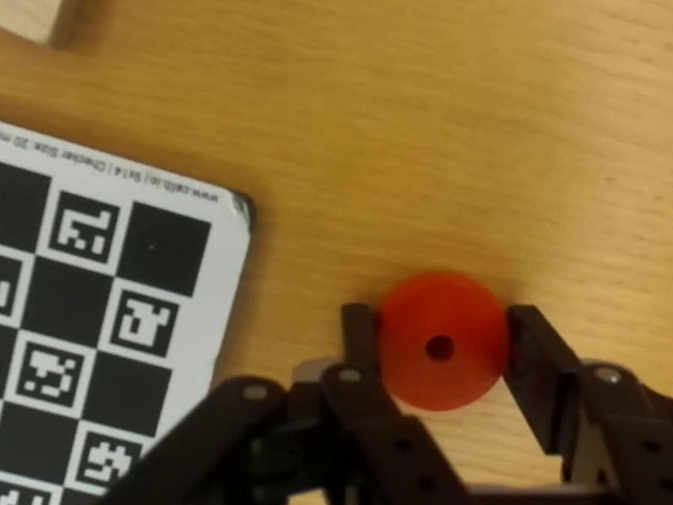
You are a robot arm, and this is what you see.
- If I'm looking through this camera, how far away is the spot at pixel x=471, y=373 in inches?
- 6.4 inches
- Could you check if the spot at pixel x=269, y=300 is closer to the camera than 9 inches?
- yep
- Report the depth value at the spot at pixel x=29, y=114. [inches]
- 6.1 inches
